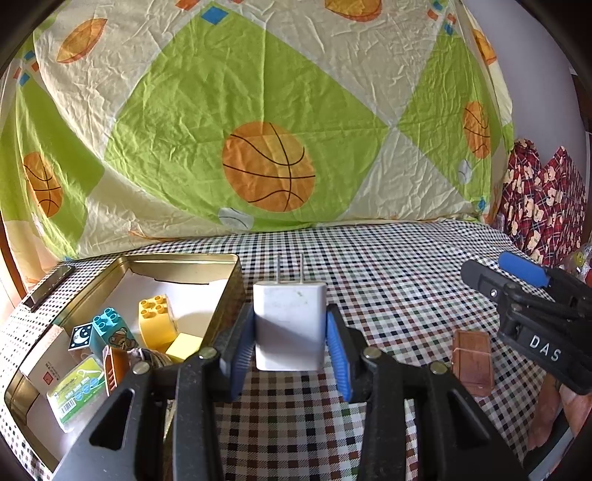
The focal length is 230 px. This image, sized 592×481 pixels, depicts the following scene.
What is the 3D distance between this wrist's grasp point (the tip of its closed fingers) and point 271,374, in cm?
8.1

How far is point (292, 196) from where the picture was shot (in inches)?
15.06

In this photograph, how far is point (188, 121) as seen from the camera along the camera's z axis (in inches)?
11.42

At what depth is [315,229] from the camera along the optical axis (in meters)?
0.449

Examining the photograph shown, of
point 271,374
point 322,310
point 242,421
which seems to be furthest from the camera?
point 271,374

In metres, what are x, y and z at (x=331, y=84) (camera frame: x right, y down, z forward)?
(0.072, -0.287, 0.302)

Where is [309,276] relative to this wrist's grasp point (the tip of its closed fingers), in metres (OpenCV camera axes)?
(0.027, -0.002, 0.173)

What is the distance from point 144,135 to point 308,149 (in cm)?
28.1

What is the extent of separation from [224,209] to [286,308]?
317 millimetres

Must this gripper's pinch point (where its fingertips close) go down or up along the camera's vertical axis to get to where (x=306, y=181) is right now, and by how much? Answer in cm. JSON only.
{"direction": "up", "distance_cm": 15.7}

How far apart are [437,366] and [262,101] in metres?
0.380

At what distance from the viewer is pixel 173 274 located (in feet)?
0.919

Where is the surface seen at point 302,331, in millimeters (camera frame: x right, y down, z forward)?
(6, 39, 109)

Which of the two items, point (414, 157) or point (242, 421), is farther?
point (414, 157)

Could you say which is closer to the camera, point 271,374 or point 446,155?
point 271,374

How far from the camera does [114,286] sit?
243mm

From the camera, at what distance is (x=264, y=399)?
0.493ft

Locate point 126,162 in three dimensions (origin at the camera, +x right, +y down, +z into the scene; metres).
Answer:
(-0.288, -0.159, 0.300)

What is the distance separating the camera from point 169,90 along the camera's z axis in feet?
0.836

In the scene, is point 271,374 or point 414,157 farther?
point 414,157

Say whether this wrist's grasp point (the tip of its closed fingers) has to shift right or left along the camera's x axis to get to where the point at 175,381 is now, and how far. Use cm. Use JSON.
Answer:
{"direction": "left", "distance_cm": 4.2}

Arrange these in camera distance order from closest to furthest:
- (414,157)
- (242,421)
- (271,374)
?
(242,421)
(271,374)
(414,157)

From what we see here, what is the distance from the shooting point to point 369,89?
31.3 centimetres

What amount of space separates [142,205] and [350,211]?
40.0 cm

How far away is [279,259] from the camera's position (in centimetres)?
33.5

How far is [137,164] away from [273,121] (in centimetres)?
24.6

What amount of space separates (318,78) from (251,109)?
12.7 cm
